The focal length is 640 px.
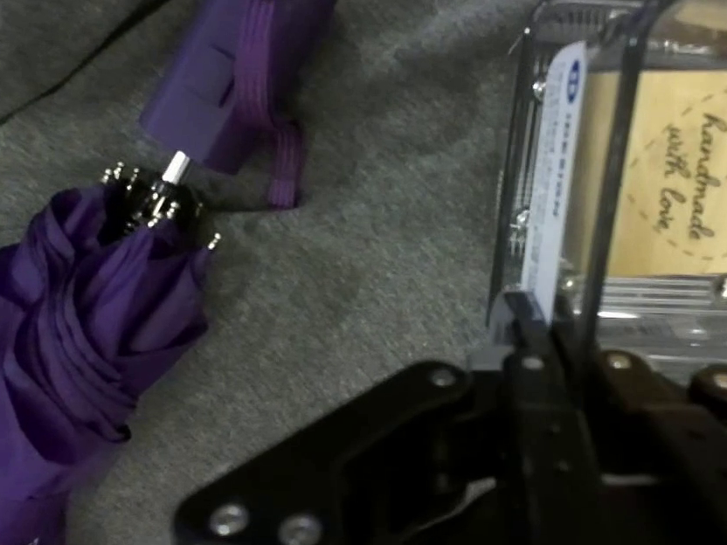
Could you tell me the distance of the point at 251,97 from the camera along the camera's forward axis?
205mm

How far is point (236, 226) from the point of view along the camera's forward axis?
0.877ft

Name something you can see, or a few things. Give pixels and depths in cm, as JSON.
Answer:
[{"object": "purple umbrella", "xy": [77, 326], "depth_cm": 22.1}, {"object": "wooden block", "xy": [708, 175], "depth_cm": 17.2}]

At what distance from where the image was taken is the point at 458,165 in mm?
257

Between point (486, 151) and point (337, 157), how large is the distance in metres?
0.060

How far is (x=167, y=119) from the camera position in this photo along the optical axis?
0.745 feet

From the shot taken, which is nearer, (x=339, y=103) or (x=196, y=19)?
(x=196, y=19)

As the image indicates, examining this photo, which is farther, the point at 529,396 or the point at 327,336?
the point at 327,336

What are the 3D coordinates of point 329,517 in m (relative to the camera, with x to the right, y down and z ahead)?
(-0.004, 0.033, 0.088)

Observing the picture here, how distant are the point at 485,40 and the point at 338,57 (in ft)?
0.187

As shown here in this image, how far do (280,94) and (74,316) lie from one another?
0.099 meters

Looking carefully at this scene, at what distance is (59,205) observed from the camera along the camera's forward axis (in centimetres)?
24.0

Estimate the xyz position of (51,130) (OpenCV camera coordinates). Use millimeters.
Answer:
(-118, -54, 257)

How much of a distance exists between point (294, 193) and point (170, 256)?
5.5 cm

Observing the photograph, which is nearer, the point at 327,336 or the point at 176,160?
the point at 176,160

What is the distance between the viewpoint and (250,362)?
0.929 ft

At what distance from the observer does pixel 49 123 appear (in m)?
0.256

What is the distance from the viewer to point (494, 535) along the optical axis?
3.30 inches
